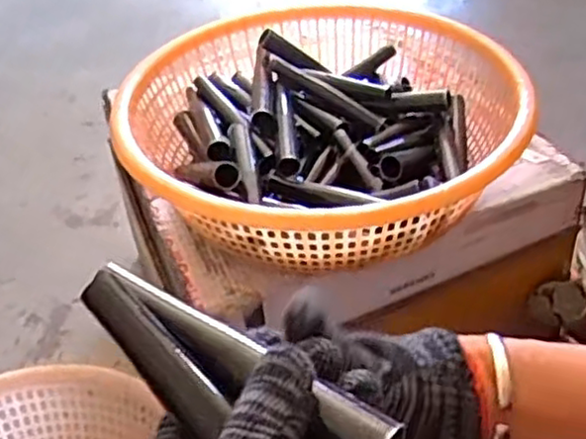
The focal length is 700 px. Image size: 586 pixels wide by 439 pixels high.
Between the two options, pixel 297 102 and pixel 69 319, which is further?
pixel 69 319

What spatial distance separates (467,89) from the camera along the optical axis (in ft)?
2.80

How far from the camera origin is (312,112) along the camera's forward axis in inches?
29.91

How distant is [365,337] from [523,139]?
1.055ft

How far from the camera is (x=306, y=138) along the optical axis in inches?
29.28

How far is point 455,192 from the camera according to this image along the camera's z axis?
54.8 centimetres

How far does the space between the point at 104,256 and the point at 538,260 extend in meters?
0.65

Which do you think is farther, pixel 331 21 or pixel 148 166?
pixel 331 21

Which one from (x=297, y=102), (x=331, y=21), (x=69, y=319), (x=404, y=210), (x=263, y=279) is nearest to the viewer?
(x=404, y=210)

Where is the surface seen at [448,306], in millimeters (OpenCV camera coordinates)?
(171, 92, 775)

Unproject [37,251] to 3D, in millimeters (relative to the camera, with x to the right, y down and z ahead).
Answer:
(-401, 46, 1138)

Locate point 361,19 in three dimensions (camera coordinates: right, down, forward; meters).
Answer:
(0.085, -0.246, 0.831)

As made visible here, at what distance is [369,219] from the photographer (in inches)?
21.22

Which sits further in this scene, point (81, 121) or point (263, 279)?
point (81, 121)

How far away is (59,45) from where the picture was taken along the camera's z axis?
171.8 cm

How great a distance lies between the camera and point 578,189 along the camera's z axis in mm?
759

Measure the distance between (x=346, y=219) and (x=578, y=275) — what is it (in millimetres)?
554

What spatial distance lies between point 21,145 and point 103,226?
0.32m

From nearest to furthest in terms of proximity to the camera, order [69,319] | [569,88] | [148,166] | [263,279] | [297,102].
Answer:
[148,166], [263,279], [297,102], [69,319], [569,88]

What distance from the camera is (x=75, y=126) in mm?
1410

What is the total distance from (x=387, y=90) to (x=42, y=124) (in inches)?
35.78

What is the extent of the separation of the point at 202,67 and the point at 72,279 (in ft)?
1.42

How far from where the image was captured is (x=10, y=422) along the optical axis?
835 mm
